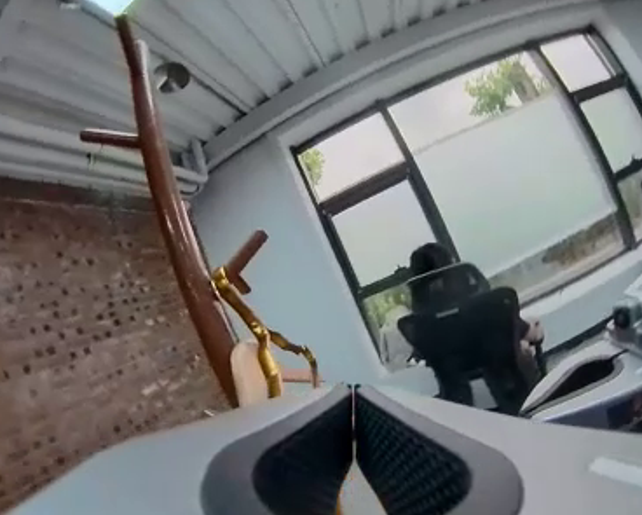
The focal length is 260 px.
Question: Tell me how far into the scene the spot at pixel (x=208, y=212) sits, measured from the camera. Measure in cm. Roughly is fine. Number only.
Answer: 247

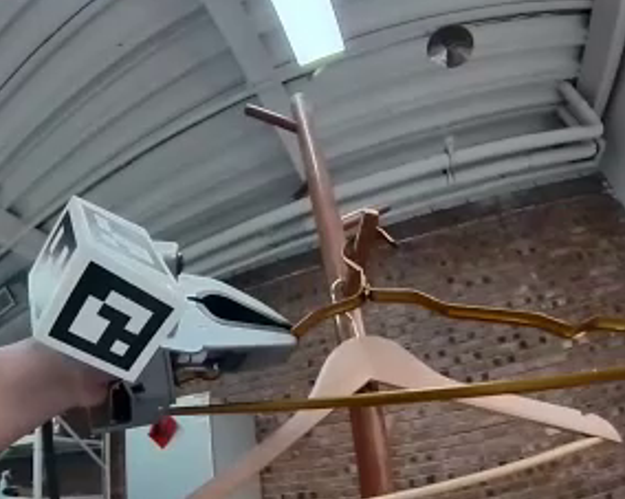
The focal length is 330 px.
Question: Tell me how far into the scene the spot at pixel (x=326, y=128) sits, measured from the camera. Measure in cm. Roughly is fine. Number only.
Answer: 204

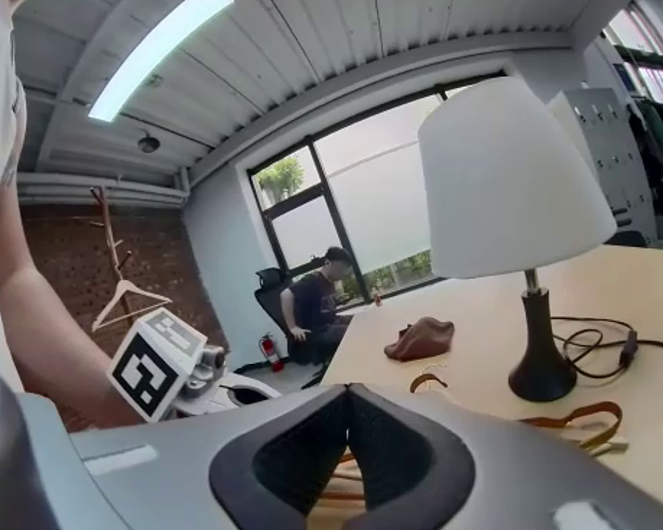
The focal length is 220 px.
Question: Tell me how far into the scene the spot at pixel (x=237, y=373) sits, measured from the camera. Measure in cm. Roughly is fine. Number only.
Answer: 274

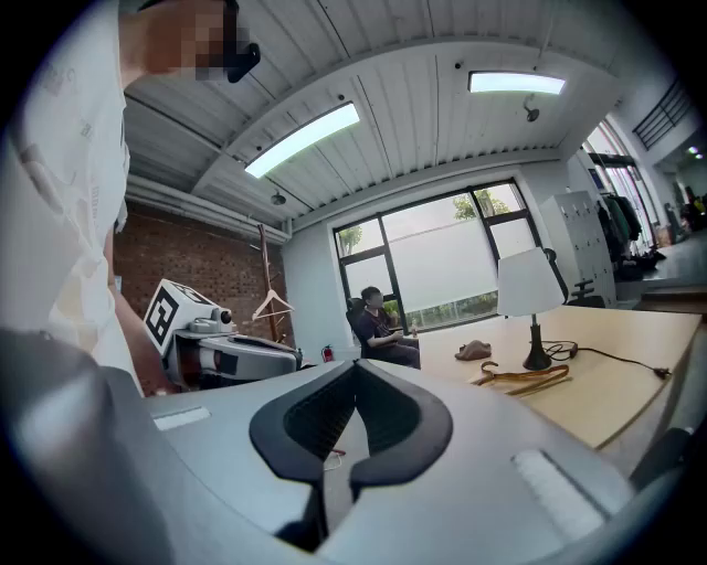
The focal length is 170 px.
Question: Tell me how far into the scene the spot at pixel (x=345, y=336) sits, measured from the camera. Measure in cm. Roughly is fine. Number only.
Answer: 268

